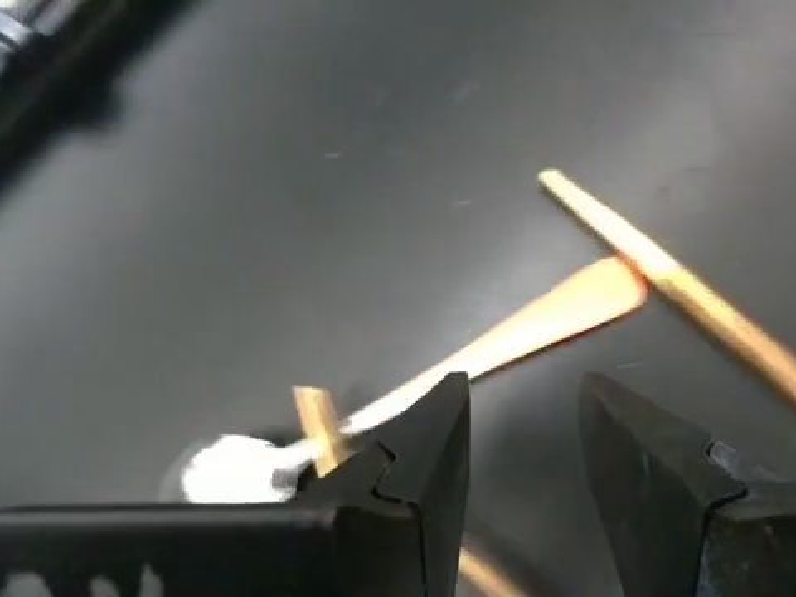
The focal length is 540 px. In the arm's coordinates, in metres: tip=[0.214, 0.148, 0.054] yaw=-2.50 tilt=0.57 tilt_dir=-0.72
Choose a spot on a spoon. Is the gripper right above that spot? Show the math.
Spoon: pixel (511, 339)
Going straight down, the gripper lands at: (532, 403)
Gap right in the image ≈ -0.006 m
Gap up in the image ≈ 0.018 m
Image right, in the arm's axes = (cos(yaw), sin(yaw)) = (cos(-2.50), sin(-2.50)) = (-0.801, -0.598)
Image up, in the arm's axes = (-sin(yaw), cos(yaw)) = (0.598, -0.801)
Move = gap right · image right + gap up · image up = -0.006 · (-0.801, -0.598) + 0.018 · (0.598, -0.801) = (0.016, -0.011) m
Target = tip + move = (0.214, 0.148) + (0.016, -0.011) = (0.230, 0.137) m
Length of the move = √(0.016² + (-0.011)²) = 0.019 m
Lined up (within 0.02 m)? 0.019 < 0.02, so yes
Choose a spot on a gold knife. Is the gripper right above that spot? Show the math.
Gold knife: pixel (720, 324)
Going straight down, the gripper lands at: (532, 403)
Gap right in the image ≈ 0.052 m
Gap up in the image ≈ 0.021 m
Image right, in the arm's axes = (cos(yaw), sin(yaw)) = (cos(-2.50), sin(-2.50)) = (-0.801, -0.598)
Image up, in the arm's axes = (-sin(yaw), cos(yaw)) = (0.598, -0.801)
Move = gap right · image right + gap up · image up = 0.052 · (-0.801, -0.598) + 0.021 · (0.598, -0.801) = (-0.029, -0.048) m
Target = tip + move = (0.214, 0.148) + (-0.029, -0.048) = (0.185, 0.100) m
Length of the move = √((-0.029)² + (-0.048)²) = 0.056 m
Lined up (within 0.02 m)? 0.056 ≥ 0.02, so no
